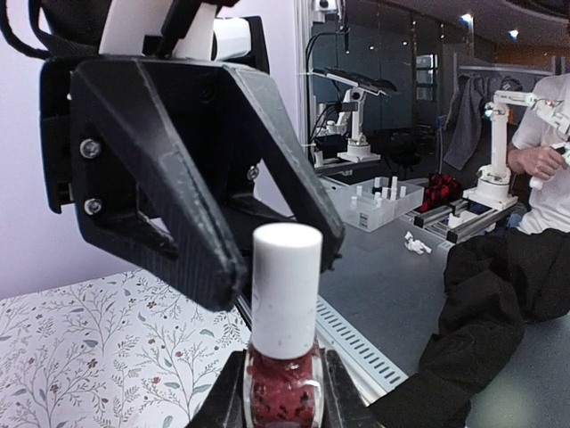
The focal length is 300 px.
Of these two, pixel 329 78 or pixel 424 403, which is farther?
pixel 329 78

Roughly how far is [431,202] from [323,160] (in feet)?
1.772

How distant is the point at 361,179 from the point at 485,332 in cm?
107.3

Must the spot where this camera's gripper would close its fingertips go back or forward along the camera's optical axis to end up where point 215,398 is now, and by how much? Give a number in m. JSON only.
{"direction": "back", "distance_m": 0.030}

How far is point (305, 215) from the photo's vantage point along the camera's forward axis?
8.3 cm

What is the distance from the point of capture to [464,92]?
1.269m

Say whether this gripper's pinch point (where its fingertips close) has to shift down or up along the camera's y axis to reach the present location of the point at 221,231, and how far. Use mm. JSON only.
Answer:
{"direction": "up", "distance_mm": 47}

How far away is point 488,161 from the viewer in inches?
49.39

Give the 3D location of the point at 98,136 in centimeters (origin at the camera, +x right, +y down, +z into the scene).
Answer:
(-5.8, -2.3, 8.3)

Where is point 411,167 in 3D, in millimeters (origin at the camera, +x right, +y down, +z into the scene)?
(1492, -491, 3257)

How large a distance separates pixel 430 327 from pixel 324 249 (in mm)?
430

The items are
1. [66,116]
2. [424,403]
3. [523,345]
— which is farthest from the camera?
[523,345]

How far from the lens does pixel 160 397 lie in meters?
0.319

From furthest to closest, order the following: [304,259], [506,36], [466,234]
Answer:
1. [506,36]
2. [466,234]
3. [304,259]

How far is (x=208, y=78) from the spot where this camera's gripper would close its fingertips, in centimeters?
10.7

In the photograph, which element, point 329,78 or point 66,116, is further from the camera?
point 329,78

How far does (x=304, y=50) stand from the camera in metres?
0.674

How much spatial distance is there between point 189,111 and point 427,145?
4894mm

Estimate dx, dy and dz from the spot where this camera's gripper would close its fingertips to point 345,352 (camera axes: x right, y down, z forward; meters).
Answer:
(0.088, 0.147, 0.293)

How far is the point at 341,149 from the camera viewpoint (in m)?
1.439

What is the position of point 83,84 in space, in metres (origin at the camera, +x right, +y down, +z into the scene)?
(-0.059, -0.038, 0.072)

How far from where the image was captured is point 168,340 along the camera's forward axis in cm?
42.0

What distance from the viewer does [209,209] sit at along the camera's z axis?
0.216ft

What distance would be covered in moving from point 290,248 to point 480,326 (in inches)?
16.21

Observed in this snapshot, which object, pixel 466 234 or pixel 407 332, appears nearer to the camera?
pixel 407 332

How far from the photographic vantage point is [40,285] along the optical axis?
1.829 feet

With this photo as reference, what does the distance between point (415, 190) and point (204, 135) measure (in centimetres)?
84.4
